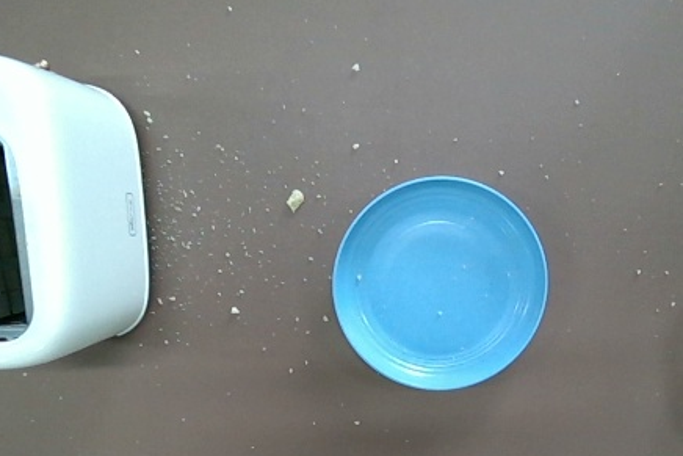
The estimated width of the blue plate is 20 cm.
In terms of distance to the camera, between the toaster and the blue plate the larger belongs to the blue plate.
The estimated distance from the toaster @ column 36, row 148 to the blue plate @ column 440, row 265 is 34 cm.
